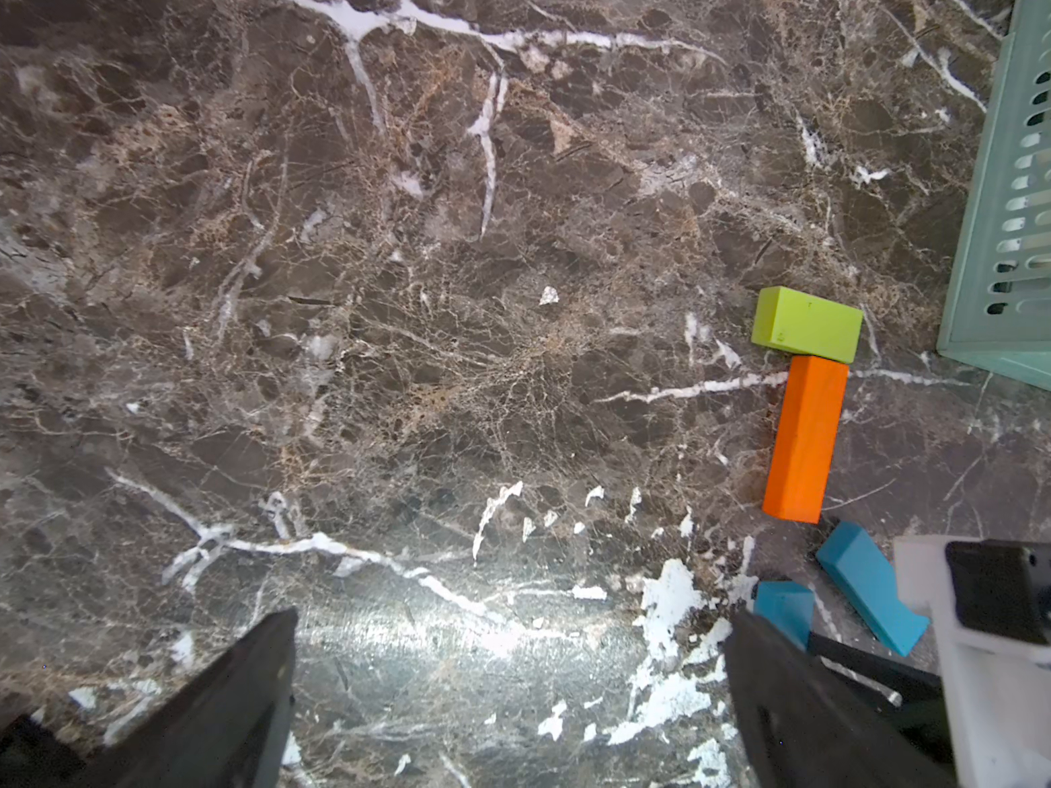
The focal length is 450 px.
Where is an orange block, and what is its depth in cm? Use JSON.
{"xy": [816, 380], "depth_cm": 25.8}
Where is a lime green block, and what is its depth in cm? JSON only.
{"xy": [803, 324], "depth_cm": 25.4}
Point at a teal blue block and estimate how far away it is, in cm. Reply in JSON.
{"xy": [785, 601], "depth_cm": 26.2}
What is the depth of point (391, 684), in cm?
22.3
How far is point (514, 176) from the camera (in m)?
0.221
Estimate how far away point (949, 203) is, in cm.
29.4
